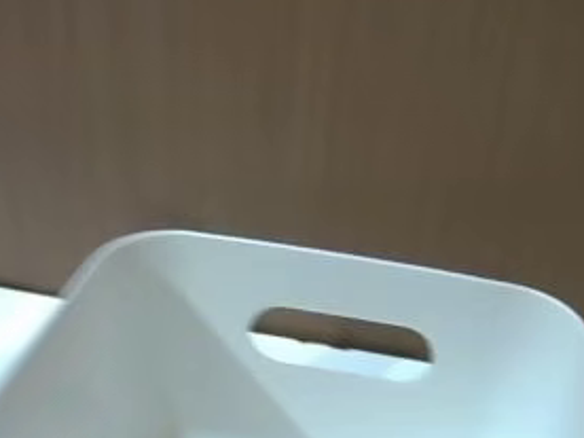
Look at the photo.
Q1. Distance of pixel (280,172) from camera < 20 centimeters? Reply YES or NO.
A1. NO

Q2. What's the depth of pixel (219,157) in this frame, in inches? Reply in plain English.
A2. From the lens, pixel (219,157) is about 16.7 inches away.

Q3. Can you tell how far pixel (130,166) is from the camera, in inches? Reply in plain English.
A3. From the lens, pixel (130,166) is about 17.3 inches away.

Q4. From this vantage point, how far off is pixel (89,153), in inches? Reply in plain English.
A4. In camera coordinates, pixel (89,153) has a depth of 17.4 inches.

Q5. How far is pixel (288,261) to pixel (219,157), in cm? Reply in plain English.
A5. Pixel (288,261) and pixel (219,157) are 10.3 centimeters apart.

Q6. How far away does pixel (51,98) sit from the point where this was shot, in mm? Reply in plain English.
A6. Along the camera's viewing axis, pixel (51,98) is 431 millimeters out.

